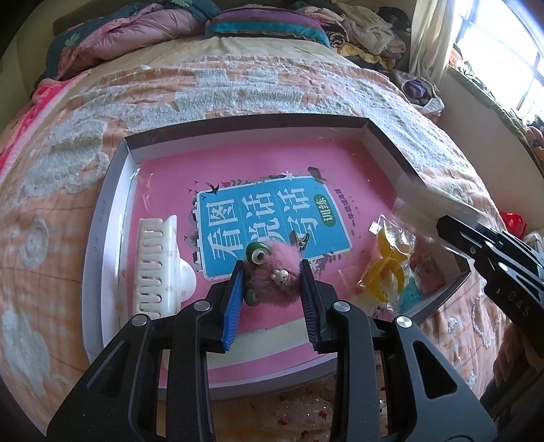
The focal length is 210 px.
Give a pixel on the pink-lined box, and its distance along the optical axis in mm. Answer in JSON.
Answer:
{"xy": [102, 218], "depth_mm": 128}

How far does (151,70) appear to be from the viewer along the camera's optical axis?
0.339m

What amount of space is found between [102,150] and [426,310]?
386mm

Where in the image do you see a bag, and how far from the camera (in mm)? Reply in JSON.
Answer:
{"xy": [387, 269], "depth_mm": 142}

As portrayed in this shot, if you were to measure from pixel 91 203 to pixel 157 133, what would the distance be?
0.104 meters

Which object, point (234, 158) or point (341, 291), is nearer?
point (341, 291)

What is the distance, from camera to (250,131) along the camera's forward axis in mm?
215

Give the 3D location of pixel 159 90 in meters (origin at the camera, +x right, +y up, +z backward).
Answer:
(-0.206, 0.233, -0.295)

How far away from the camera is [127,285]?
12.9cm

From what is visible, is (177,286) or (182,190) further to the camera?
(182,190)

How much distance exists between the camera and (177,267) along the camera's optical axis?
0.426ft

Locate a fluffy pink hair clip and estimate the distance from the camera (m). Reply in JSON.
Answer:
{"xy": [275, 269], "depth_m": 0.103}

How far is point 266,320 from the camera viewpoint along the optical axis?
131mm

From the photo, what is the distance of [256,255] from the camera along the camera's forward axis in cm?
10.4

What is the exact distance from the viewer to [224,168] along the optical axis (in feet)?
0.668

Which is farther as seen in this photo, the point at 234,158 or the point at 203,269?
the point at 234,158

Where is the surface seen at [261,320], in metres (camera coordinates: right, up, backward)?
(-0.006, -0.071, -0.130)

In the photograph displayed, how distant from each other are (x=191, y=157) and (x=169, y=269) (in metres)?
0.138

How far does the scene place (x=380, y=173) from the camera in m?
0.226

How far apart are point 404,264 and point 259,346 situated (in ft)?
0.413
